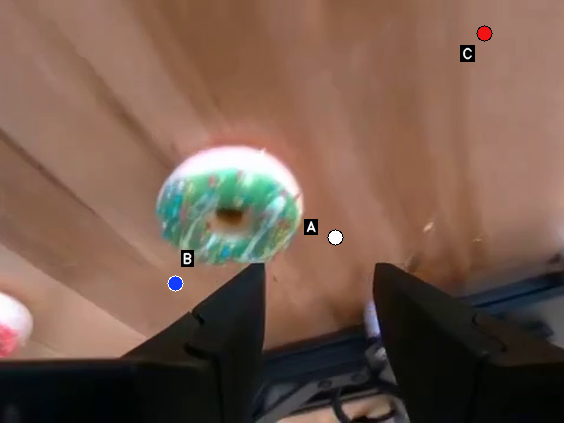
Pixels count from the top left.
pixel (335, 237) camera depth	169mm
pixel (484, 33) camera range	109mm
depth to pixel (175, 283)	182mm
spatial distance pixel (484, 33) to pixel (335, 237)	95mm
